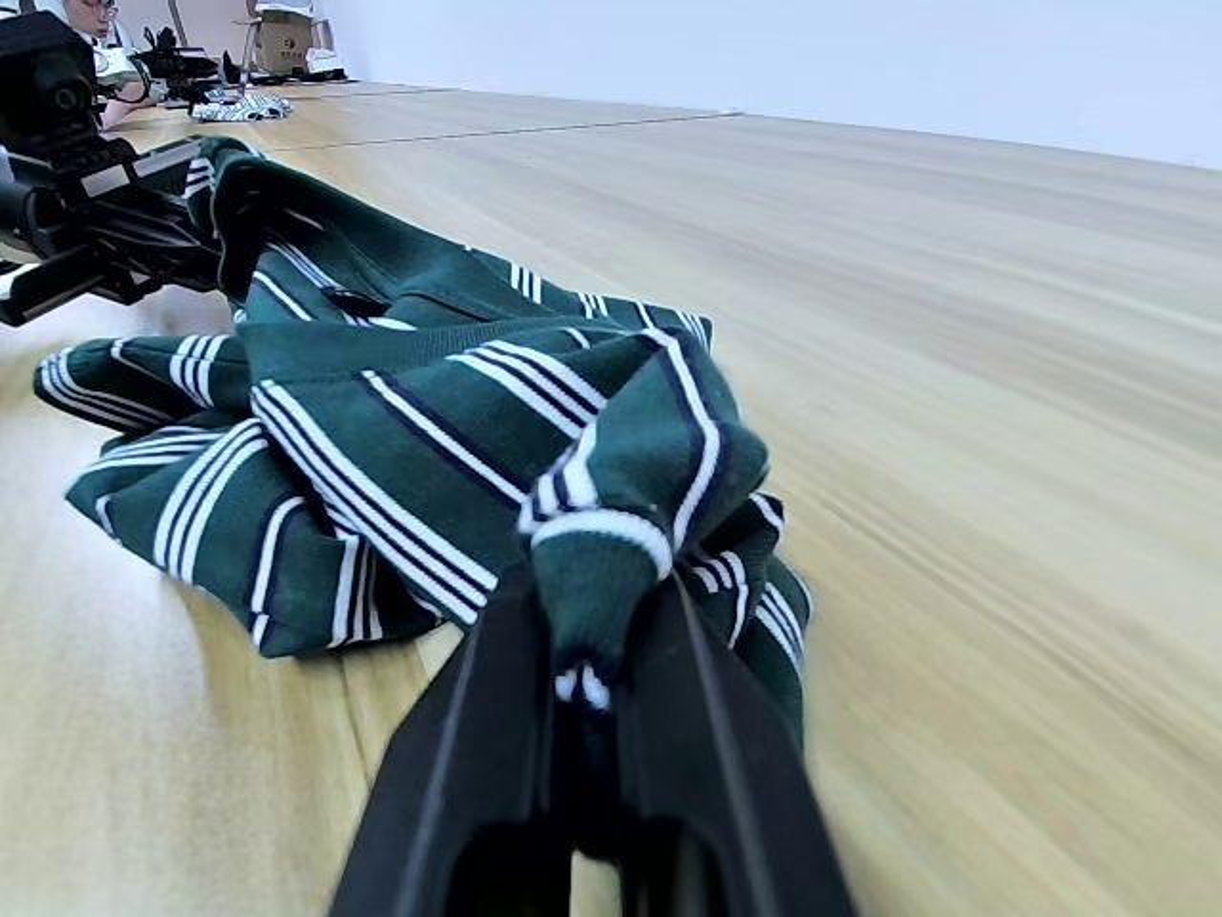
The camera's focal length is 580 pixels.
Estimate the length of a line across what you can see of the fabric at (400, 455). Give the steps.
Actual size ≈ 21.5 cm
Opposite edges: (96, 340), (811, 610)
Size in the image = sqrt((811 - 96)^2 + (610 - 340)^2) = 764 px
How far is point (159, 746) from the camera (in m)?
0.125
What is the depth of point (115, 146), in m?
0.271
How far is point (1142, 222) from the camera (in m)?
0.375
